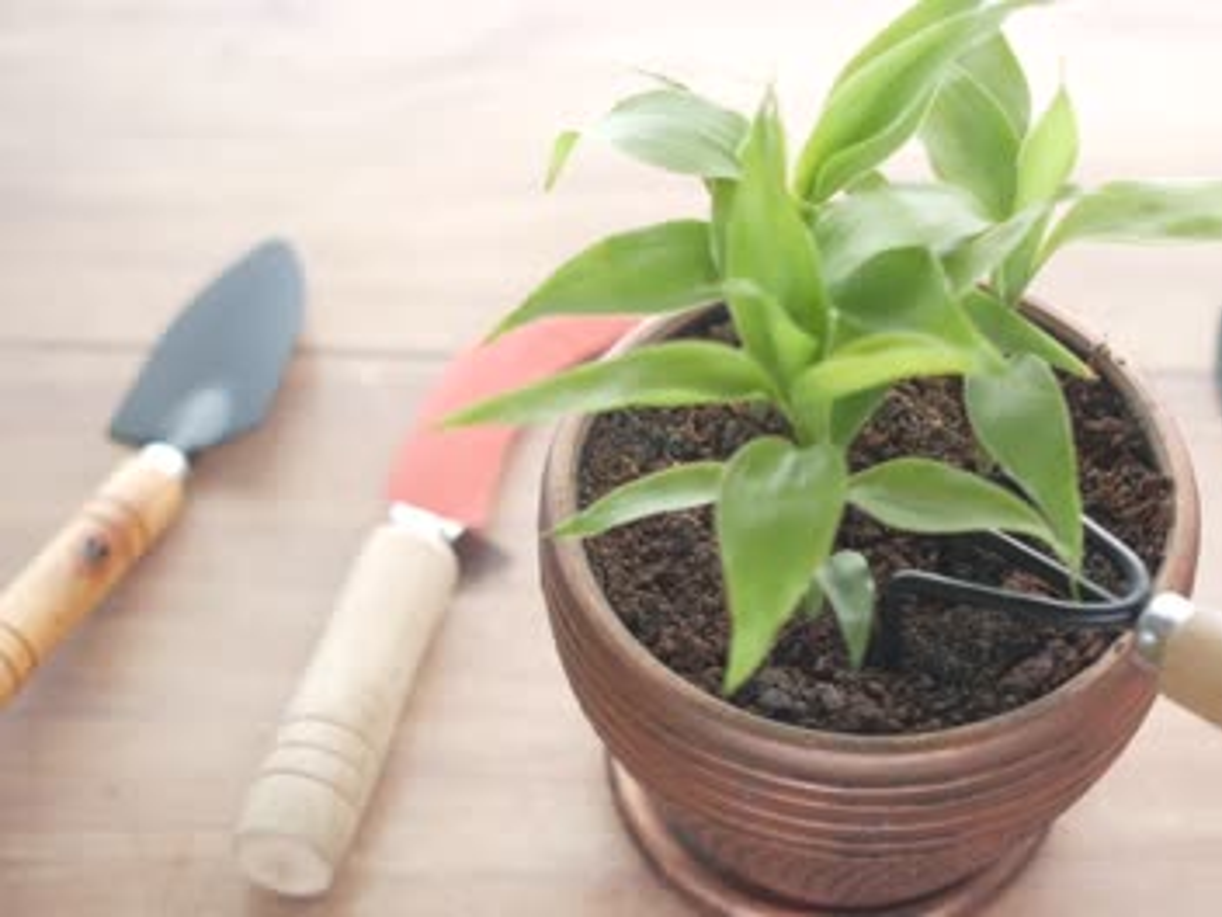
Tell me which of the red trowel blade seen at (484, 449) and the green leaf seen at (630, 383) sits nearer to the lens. the green leaf
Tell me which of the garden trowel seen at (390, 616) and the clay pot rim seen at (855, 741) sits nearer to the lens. the clay pot rim
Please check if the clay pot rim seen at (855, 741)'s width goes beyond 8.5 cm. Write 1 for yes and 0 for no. 1
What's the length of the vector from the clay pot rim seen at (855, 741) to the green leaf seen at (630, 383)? 0.092 m
